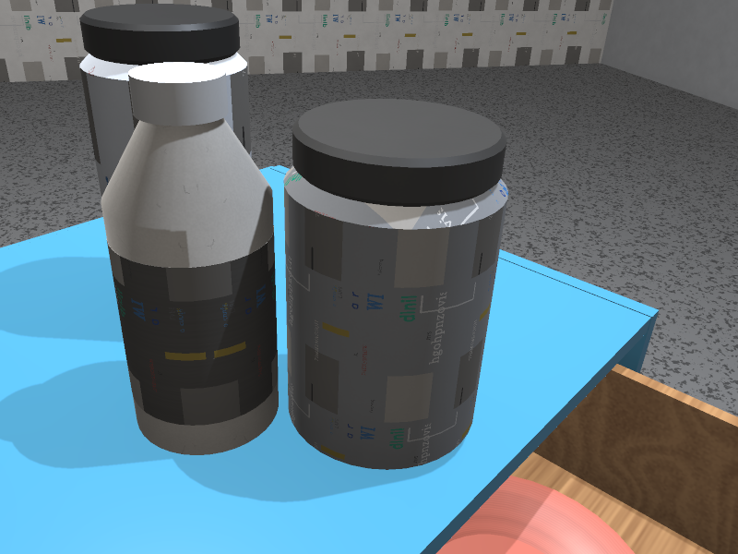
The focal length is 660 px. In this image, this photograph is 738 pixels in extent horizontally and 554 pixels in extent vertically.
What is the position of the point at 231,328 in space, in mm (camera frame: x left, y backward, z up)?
(48, -230, -18)

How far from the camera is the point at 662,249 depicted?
1.81 m

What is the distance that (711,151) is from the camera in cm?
260.5

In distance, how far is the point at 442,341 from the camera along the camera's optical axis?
21.9 cm

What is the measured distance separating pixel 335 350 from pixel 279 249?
192 mm

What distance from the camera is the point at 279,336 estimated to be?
1.061 feet

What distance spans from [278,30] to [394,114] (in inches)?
133.05

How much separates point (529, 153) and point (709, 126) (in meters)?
1.04

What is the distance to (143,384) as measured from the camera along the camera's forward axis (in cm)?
24.2

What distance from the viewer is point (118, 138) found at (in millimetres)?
267

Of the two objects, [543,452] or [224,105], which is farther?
[543,452]

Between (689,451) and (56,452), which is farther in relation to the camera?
(689,451)

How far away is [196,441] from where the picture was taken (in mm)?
249

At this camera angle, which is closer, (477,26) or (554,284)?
(554,284)

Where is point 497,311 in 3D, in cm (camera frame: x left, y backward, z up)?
(-6.9, -35.3, -1.8)

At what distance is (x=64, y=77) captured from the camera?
10.263 feet

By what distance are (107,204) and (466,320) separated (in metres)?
0.12
